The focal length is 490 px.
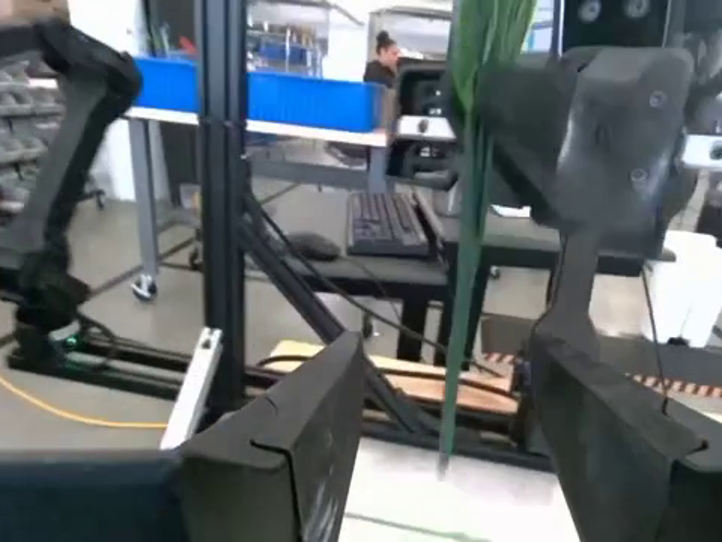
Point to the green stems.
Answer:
[476, 179]

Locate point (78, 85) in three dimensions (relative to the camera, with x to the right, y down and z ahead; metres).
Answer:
(-0.316, -0.210, 0.576)

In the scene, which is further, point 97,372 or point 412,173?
point 97,372

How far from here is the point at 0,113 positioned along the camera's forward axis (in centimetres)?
317.2

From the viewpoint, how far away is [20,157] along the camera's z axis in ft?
11.015

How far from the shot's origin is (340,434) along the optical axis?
0.081 meters

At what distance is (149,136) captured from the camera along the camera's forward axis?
97.40 inches

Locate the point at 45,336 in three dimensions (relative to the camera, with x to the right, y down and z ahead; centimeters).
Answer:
(-37.6, 7.9, 61.4)

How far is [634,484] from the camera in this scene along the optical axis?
2.46 inches

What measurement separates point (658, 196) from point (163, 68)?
233.0 cm

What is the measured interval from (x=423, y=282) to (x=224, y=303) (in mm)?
423

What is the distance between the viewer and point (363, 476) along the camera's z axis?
19.79 inches

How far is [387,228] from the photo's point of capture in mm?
1015

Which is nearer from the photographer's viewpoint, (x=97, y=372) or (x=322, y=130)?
(x=97, y=372)

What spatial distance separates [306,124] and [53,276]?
1695mm

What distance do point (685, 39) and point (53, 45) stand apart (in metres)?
0.613

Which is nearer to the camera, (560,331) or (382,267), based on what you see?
(560,331)

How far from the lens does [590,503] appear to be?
0.245ft
